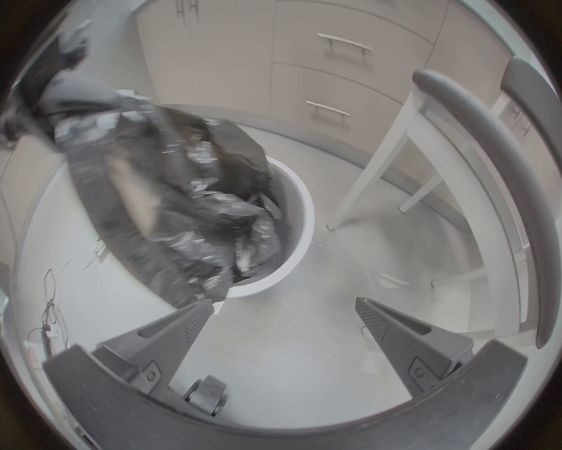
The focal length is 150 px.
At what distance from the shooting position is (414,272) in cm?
43.0

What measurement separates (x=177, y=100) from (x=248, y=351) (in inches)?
46.34

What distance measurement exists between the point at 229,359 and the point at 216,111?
1.05m

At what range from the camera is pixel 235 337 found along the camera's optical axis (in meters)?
0.32

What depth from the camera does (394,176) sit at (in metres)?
0.57

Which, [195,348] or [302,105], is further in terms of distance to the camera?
[302,105]

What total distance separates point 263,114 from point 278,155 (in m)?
0.20

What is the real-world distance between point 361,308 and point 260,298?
342 millimetres

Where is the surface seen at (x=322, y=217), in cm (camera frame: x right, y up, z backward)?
(13.7, 2.4, -49.5)

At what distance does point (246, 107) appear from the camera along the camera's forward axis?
0.55m

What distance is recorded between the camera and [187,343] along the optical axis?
0.06 metres

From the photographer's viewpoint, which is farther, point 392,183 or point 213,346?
point 392,183

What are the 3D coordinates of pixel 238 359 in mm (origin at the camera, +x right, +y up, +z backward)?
(-109, -344, -300)

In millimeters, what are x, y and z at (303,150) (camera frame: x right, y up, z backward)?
(98, 335, -637)

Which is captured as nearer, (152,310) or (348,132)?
(152,310)

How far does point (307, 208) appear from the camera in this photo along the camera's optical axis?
0.21 metres

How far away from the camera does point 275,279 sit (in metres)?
0.17

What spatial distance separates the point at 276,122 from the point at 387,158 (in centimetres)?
57.6

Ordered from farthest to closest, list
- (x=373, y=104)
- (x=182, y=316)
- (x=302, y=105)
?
(x=302, y=105)
(x=373, y=104)
(x=182, y=316)

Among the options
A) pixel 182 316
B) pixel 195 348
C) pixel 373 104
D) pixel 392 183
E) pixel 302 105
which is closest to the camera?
pixel 182 316

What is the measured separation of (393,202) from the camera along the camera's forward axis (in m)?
0.56

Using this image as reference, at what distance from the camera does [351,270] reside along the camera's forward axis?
1.396 ft

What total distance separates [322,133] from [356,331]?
0.69 meters
